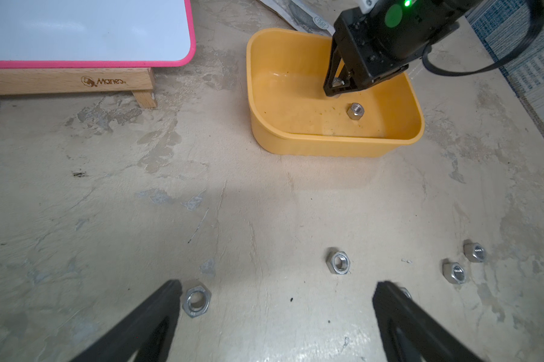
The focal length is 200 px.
If each half of the frame held a separate inventory, which half's inventory, left or right, would be missing the nut near column 454, row 273?
a: left
b: right
a
Suppose the picture is shown in a mirror. Does the nut near column 454, row 273 then appear on the right?
a: yes
b: no
b
